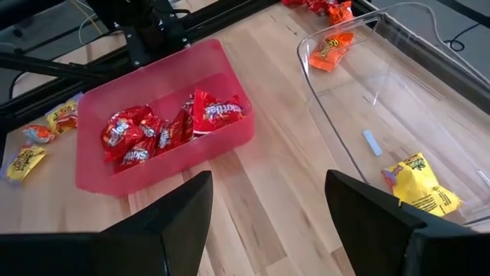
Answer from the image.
To drag the yellow candy packet at x=410, y=179 toward the centre of the photo, which way should it be pulled, right or left? -> left
If I add a logo on one half, which half makes it overlap the yellow candy packet at x=410, y=179, left or right? -> right
Seen from the wrist camera, should the robot steer its gripper left or right to retreat from the shiny red candy packet at x=217, y=113? -> right
